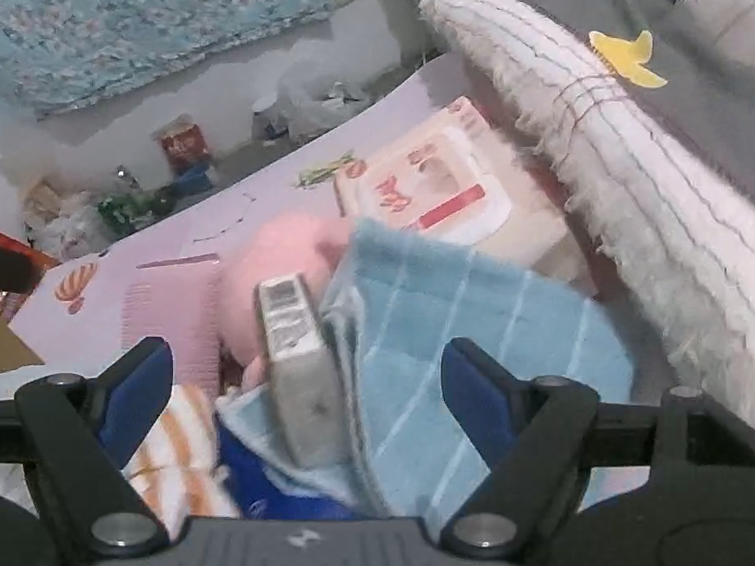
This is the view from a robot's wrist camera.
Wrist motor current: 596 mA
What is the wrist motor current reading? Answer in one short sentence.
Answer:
The wrist motor current is 596 mA.
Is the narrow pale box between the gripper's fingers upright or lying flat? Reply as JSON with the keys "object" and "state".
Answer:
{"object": "narrow pale box", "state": "upright"}
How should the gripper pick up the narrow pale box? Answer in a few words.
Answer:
Grip its sides gently, avoiding the cloth.
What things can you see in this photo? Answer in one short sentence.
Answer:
There is a blue striped cloth, a narrow pale box, a pink comb, a pink plush-looking item, a soft pack with a red-and-white label, an orange-and-white striped cloth and a fluffy white roll with a yellow butterfly.
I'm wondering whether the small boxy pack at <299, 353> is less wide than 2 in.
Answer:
Yes.
